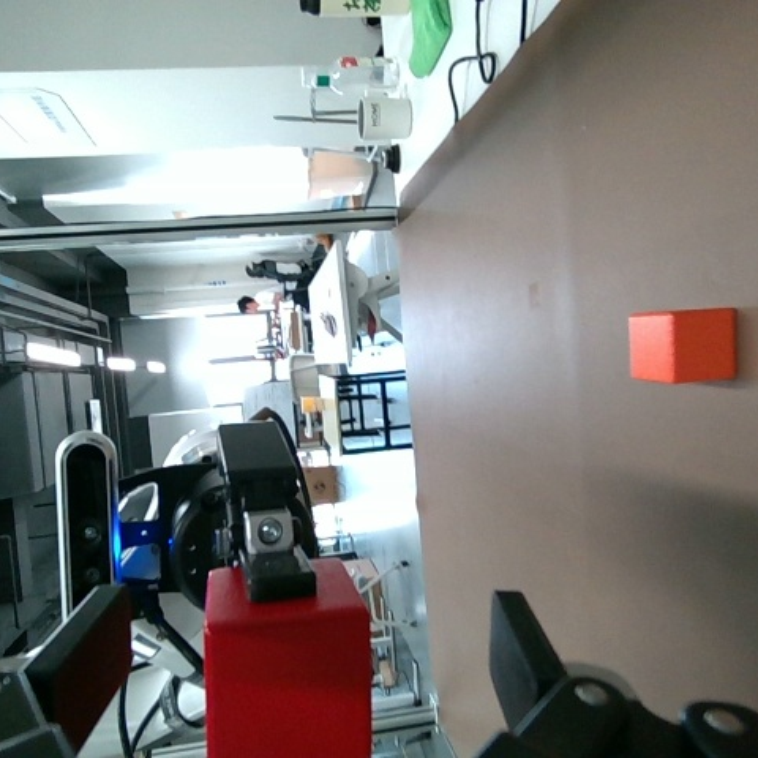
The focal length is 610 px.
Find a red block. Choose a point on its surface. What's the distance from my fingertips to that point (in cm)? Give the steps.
Where the fingertips would meet: at (315, 604), depth ≈ 16.4 cm
Red block: at (286, 664), depth ≈ 18.0 cm
Forward = object depth - fingertip depth = 18.0 - 16.4 = 1.6 cm
Right of the fingertips ≈ -1.0 cm
Down from the fingertips ≈ 2.4 cm
Total distance = √(forward² + right² + down²) = √(1.6² + (-1.0)² + 2.4²) = 3.1 cm
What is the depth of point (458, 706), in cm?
121.8
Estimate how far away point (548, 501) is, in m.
0.74
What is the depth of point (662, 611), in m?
0.53
